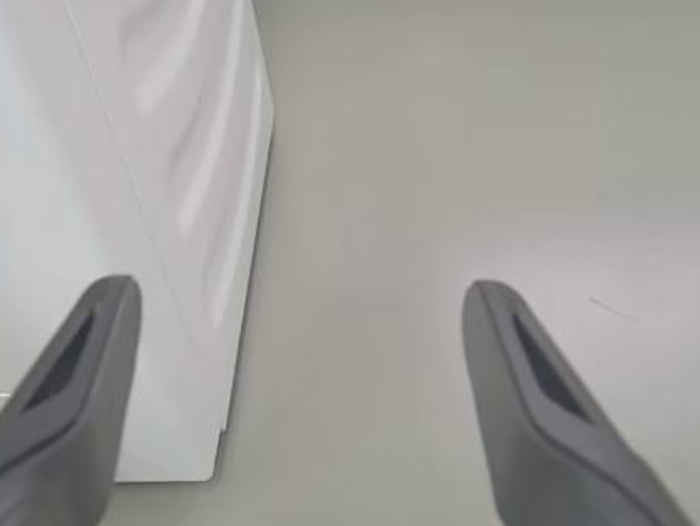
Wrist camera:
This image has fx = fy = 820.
[INFO] depth of the spot at pixel x=220, y=7: 605 mm
[INFO] the spot at pixel x=226, y=413 z distance from camera: 588 mm
[INFO] nearer of the spot at pixel x=330, y=312 and the spot at pixel x=604, y=518: The spot at pixel x=604, y=518
[INFO] the spot at pixel x=280, y=180 depth (from camera): 777 mm
[INFO] the spot at pixel x=320, y=110 range from camera: 851 mm
[INFO] camera range to the spot at pixel x=439, y=175: 755 mm
